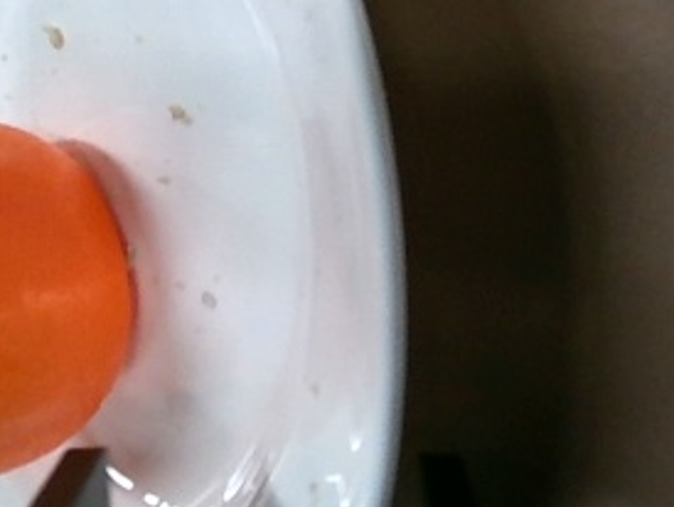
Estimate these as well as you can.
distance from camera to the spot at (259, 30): 16.1 centimetres.
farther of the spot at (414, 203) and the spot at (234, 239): The spot at (234, 239).
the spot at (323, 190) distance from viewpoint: 14.8 centimetres.
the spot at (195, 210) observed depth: 19.0 centimetres.
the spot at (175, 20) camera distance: 18.3 centimetres.
